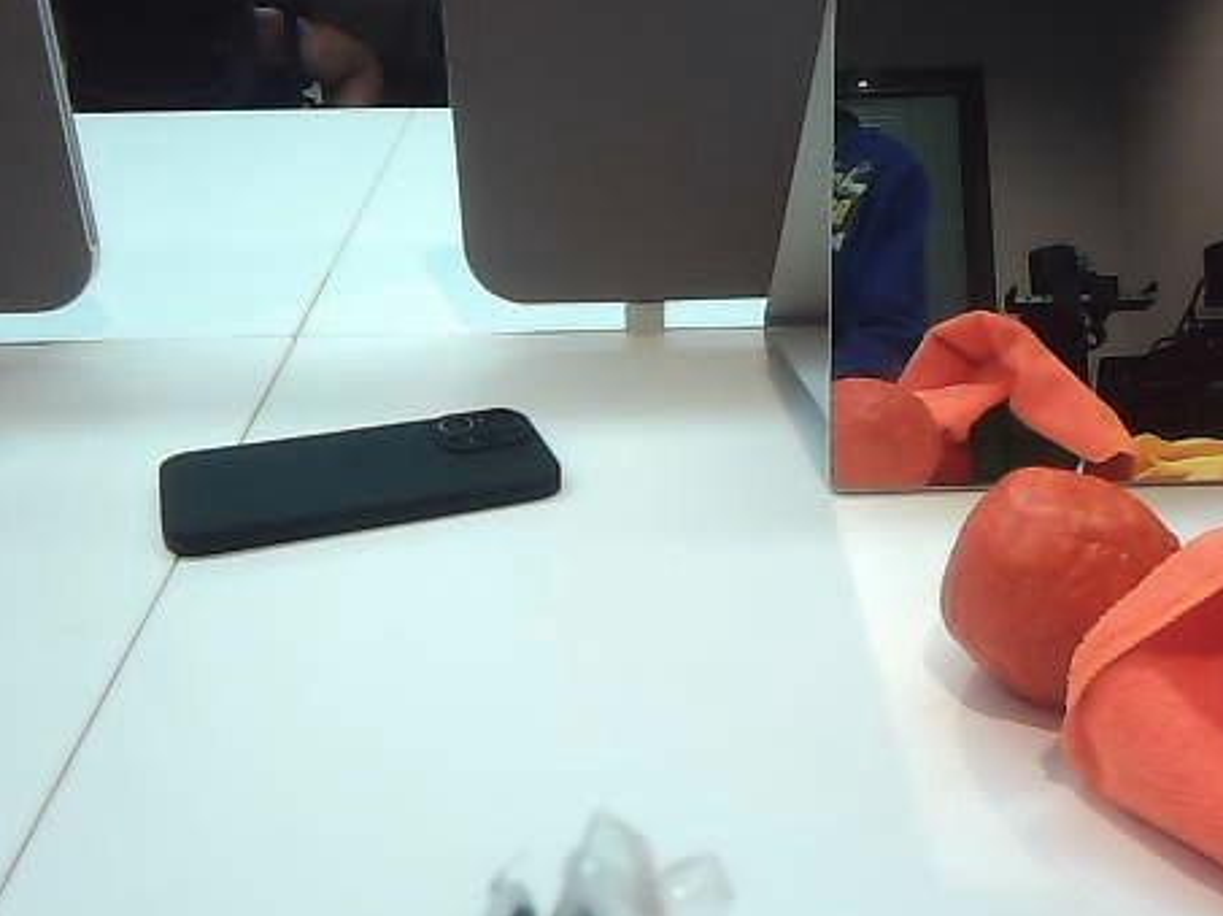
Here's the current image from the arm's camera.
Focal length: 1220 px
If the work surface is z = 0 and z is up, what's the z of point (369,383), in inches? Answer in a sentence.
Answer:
Measured up from the work surface, point (369,383) is at 0.0 inches.
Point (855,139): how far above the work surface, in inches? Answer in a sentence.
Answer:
Measured up from the work surface, point (855,139) is at 5.6 inches.
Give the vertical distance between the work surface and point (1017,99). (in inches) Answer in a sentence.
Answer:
Relative to the work surface, the height of point (1017,99) is 6.2 inches.
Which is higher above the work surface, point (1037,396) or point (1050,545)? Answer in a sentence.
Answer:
The one that's higher is point (1050,545).
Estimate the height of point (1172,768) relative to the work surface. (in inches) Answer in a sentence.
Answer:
Measured up from the work surface, point (1172,768) is at 1.0 inches.
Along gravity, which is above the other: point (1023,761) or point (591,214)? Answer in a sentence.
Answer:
The one that's higher is point (591,214).
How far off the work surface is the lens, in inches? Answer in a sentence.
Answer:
The lens's height over the work surface is 9.5 inches.
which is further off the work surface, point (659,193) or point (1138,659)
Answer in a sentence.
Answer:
The one that's higher is point (659,193).
